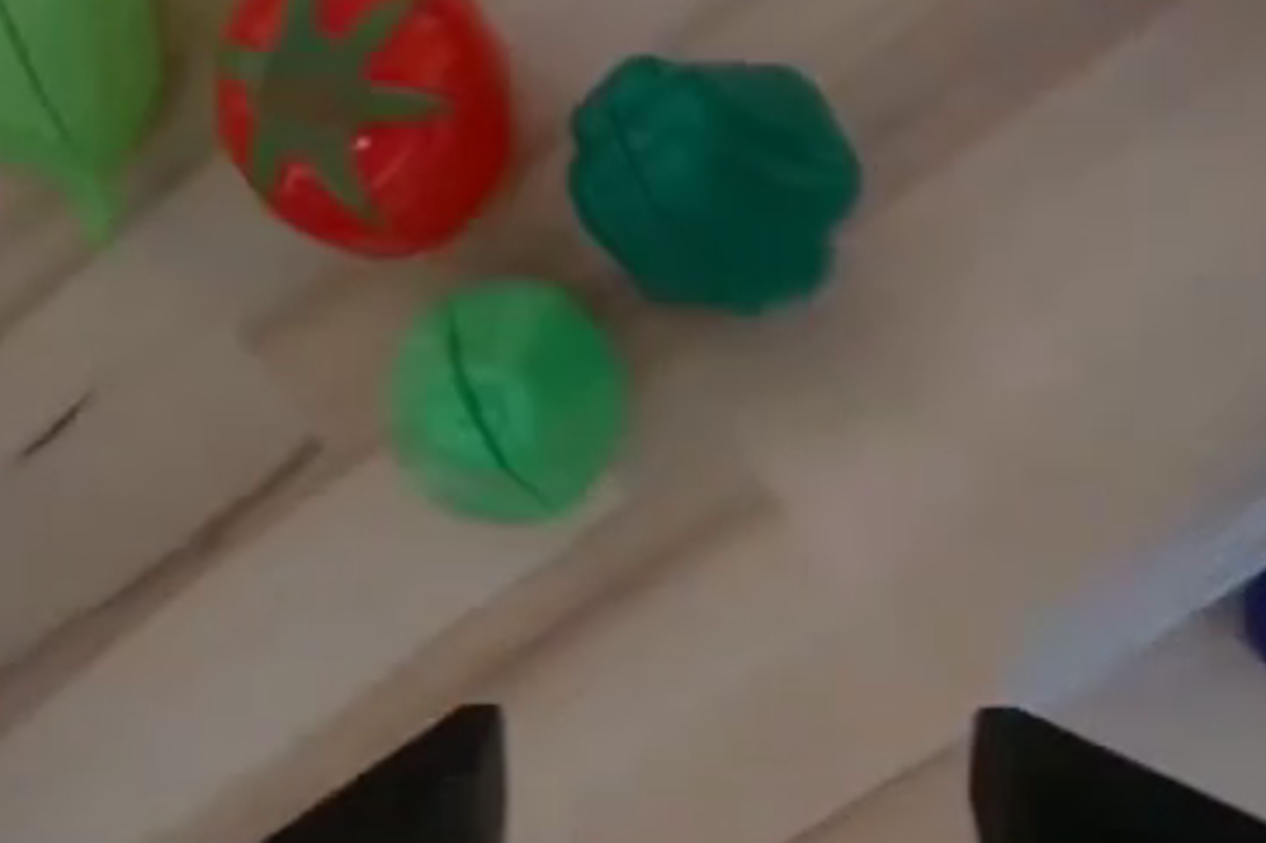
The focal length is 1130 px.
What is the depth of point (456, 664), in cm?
27.0
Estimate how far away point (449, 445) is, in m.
0.200
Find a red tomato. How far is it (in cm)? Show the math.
Pixel: (352, 98)
Opposite edges: (213, 98), (511, 98)
Size in the image = 511 - 213 = 298 px
True size ≈ 5.2 cm
Distance = focal length × true size / size in the image = 1130 × 5.2 / 298 = 19.7 cm
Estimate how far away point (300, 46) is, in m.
0.189
